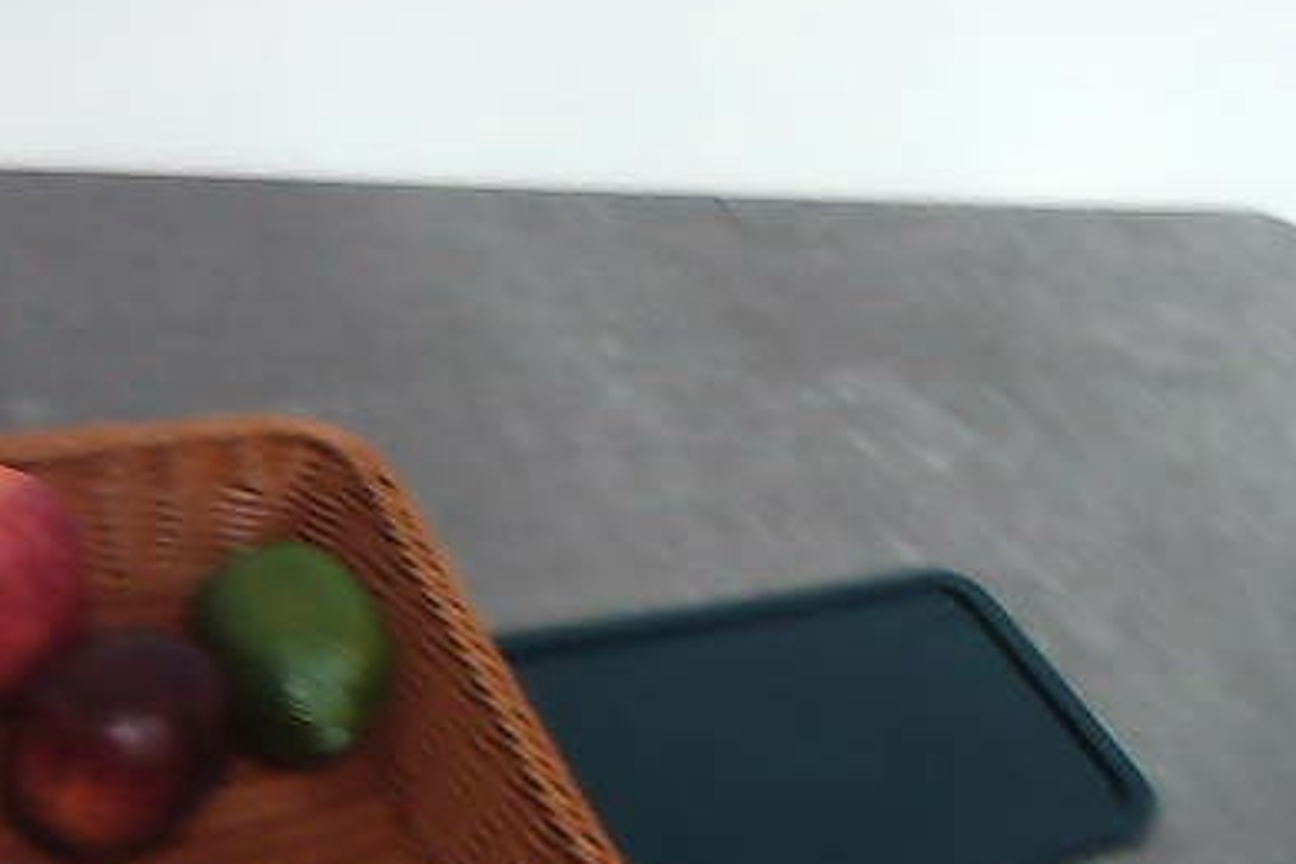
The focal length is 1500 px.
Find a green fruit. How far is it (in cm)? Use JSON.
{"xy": [297, 629], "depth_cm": 46.4}
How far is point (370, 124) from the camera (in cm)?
80.4
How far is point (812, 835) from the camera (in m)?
0.55
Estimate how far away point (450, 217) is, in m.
0.81
